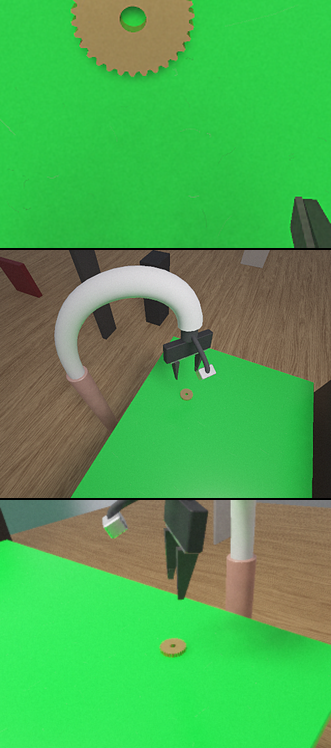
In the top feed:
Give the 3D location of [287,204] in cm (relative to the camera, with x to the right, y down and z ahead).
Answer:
(6.5, 4.3, 29.3)

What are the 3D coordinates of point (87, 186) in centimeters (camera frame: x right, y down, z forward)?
(-4.0, 3.2, 28.6)

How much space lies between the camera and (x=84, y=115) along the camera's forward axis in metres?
0.268

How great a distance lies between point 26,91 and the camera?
26.2cm

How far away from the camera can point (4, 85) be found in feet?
0.854

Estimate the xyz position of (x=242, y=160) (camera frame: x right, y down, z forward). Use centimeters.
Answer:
(3.9, 1.9, 28.1)

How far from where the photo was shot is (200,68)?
25.8 cm

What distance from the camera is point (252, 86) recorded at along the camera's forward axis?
26.3 cm

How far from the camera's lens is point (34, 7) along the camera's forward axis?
0.800ft

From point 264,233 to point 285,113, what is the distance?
7.3cm

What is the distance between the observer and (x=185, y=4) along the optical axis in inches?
9.25

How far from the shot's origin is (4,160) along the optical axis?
0.278 meters

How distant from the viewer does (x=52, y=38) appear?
0.822 feet
